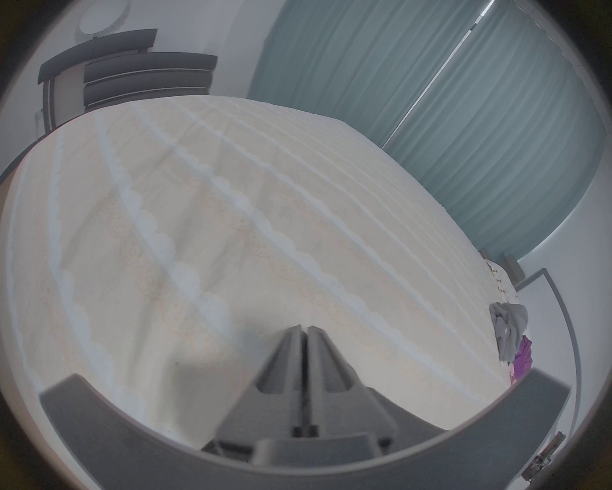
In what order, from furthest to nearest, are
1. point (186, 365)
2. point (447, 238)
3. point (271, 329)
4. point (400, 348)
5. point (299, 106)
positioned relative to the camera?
point (299, 106) → point (447, 238) → point (400, 348) → point (271, 329) → point (186, 365)

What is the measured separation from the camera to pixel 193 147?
161 mm

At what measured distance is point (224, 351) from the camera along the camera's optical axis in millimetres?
78

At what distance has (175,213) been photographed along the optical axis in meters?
0.11

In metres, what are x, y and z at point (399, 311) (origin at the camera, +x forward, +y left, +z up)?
(0.156, -0.101, -0.072)

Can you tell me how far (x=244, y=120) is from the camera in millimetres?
270

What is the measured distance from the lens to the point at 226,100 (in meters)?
0.32

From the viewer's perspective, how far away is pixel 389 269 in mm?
188

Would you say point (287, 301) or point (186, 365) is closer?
point (186, 365)

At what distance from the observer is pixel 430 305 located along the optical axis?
189 millimetres

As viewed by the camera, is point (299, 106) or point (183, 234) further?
point (299, 106)

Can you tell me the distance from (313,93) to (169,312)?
70.41 inches

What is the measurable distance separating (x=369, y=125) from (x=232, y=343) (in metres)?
1.57

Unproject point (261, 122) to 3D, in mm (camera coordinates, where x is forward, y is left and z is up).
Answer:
(295, 93, 260)

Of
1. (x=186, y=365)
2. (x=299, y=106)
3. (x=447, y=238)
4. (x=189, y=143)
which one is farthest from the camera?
(x=299, y=106)

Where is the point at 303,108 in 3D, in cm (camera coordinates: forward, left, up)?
(129.2, 1.7, 128.9)

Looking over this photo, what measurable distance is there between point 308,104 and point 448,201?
1513 millimetres

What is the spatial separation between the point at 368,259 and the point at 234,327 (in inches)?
5.88

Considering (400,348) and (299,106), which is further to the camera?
(299,106)

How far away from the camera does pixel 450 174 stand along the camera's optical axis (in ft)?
3.24

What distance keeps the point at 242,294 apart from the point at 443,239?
0.56 m

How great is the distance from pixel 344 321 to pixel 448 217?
991 mm

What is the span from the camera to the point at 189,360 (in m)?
0.07
